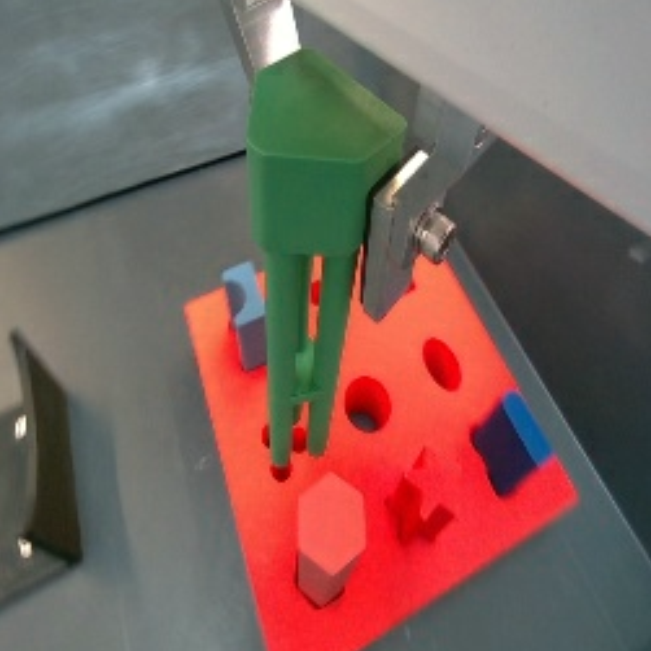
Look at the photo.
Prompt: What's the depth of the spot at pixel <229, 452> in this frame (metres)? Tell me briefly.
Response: Depth: 0.291 m.

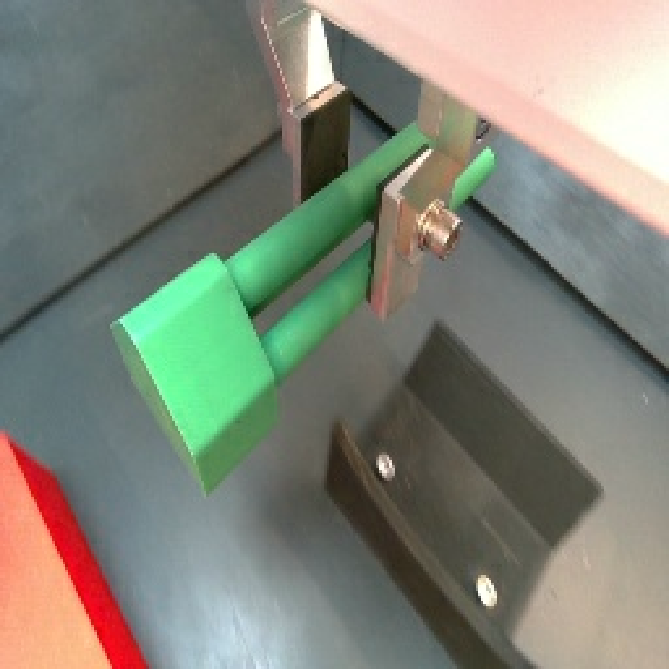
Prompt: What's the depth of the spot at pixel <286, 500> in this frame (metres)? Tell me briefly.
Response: Depth: 0.253 m.

